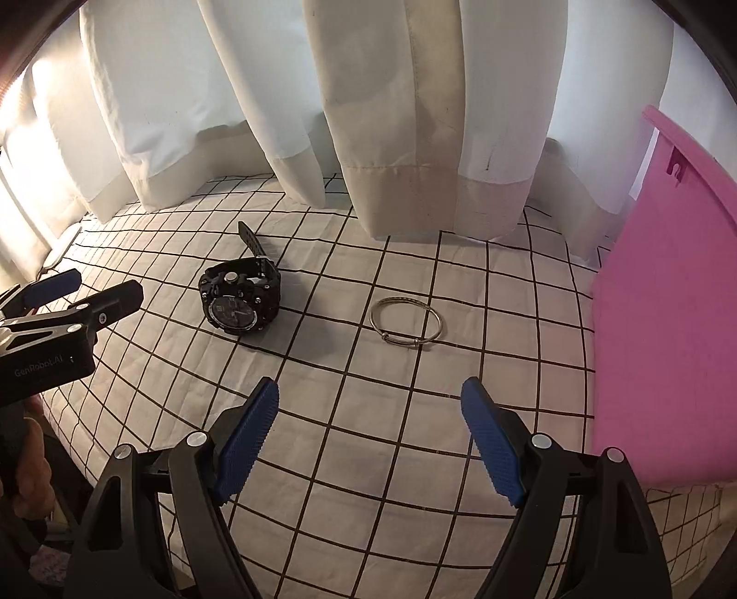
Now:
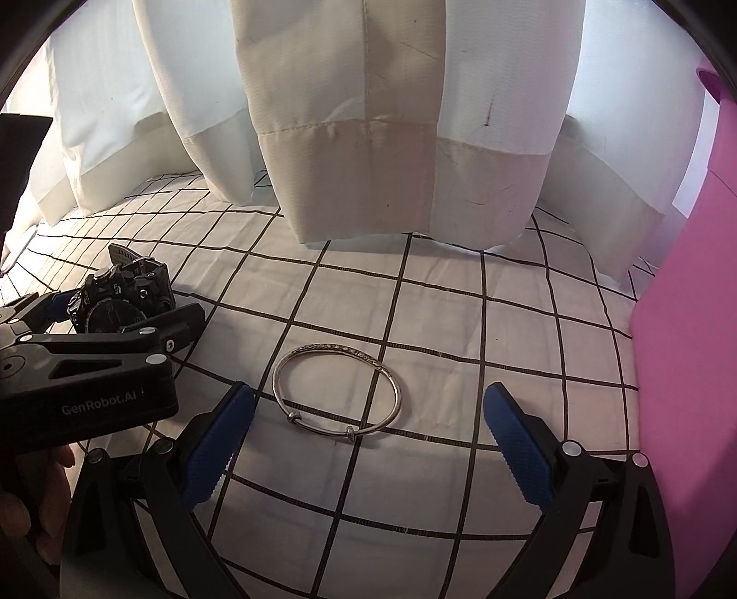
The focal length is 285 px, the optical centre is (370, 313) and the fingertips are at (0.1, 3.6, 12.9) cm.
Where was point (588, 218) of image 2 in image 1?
[564, 212]
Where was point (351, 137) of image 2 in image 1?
[407, 175]
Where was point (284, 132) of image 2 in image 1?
[364, 169]
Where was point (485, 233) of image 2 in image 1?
[488, 230]
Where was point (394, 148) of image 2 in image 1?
[433, 182]
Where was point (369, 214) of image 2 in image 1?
[416, 220]
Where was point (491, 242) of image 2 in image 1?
[493, 235]
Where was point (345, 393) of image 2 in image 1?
[411, 322]
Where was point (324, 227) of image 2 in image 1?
[389, 228]
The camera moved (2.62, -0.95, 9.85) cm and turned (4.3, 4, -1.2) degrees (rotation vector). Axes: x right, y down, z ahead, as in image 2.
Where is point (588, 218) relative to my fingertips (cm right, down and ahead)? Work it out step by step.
Same point in image 1: (564, 212)
Lens distortion: noticeable, but triangulation still works here
Without the rotation = (564, 212) rotated by (-4.3, -4, 1.2) degrees = (534, 243)
Parallax in x = 534 - 588 = -54 px
Pixels from centre = 534 - 370 = 164 px
Depth = (focal length × move right - pixels from centre × move ahead) / parallax = (285 × 2.62 - 164 × 9.85) / (-54) = (746.7 - 1615.4) / (-54) = -868.7 / (-54) = 16.1 cm
Right of the camera ≈ 16.7 cm
Down from the camera ≈ -7.3 cm
Offset = (right, down, depth) - fingertips = (16.7, -7.3, 16.1) - (0.1, 3.6, 12.9) = (16.6, -10.9, 3.2) cm
Would the fingertips close on that exact spot? no
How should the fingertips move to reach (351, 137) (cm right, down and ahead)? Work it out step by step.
Same point in image 1: (407, 175)
Lens distortion: too large to triangulate
Depth by eye ≈ 11.7 cm
Right of the camera ≈ -0.9 cm
Down from the camera ≈ -8.4 cm
Offset = (right, down, depth) - fingertips = (-0.9, -8.4, 11.7) - (0.1, 3.6, 12.9) = (-1.0, -12.0, -1.2) cm
Would the fingertips close on that exact spot? no
